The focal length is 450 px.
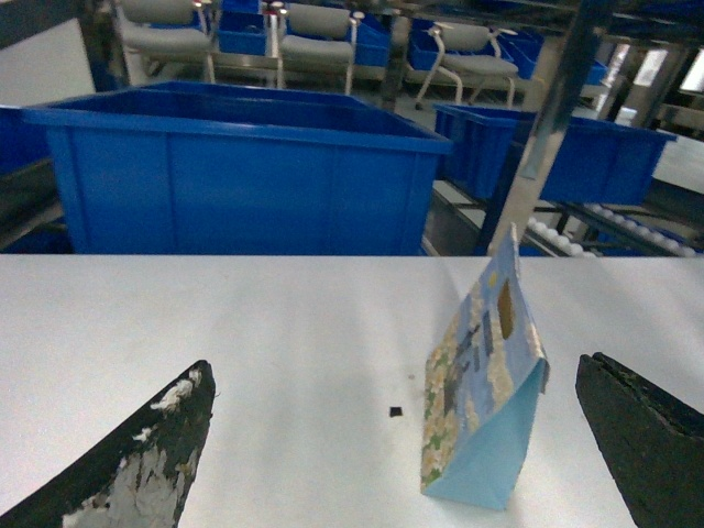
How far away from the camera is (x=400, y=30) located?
104.2 centimetres

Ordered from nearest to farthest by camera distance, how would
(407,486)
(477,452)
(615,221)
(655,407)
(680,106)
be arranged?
(655,407), (477,452), (407,486), (615,221), (680,106)

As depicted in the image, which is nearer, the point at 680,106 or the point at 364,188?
the point at 364,188

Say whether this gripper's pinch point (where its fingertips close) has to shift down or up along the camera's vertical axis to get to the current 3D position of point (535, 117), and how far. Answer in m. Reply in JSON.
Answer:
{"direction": "up", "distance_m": 0.187}

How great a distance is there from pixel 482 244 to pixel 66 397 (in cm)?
46.7

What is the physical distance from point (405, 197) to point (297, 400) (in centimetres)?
31.4

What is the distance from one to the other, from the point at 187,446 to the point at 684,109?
1.424 metres

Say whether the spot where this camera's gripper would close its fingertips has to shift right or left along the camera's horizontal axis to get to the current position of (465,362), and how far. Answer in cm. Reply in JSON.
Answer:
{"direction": "right", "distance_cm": 6.3}

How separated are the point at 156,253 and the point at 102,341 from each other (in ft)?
0.637

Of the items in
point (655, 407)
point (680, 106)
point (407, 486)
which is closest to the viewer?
point (655, 407)

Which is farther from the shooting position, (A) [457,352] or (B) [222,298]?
(B) [222,298]

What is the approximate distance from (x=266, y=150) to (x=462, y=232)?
0.318 m

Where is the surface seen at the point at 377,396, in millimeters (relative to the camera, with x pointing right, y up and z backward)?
(13, -101, -368)

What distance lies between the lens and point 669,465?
0.078 m

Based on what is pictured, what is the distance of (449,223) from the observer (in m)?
0.727

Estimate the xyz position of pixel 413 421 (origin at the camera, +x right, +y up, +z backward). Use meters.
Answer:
(0.040, -0.117, -0.351)

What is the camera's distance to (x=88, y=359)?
36.4cm

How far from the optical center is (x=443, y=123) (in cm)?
112.9

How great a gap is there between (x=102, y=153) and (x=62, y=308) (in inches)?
7.37

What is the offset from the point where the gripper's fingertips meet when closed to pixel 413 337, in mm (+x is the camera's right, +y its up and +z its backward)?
(40, -38, -329)

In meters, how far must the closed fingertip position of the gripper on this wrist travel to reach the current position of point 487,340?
0.198

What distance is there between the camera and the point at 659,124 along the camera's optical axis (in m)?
1.204

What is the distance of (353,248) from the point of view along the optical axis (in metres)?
0.595

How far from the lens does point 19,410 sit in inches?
12.61

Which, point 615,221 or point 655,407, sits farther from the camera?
point 615,221

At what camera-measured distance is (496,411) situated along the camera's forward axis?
0.238m

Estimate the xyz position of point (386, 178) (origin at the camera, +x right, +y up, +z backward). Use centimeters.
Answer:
(3.1, 12.0, -55.5)
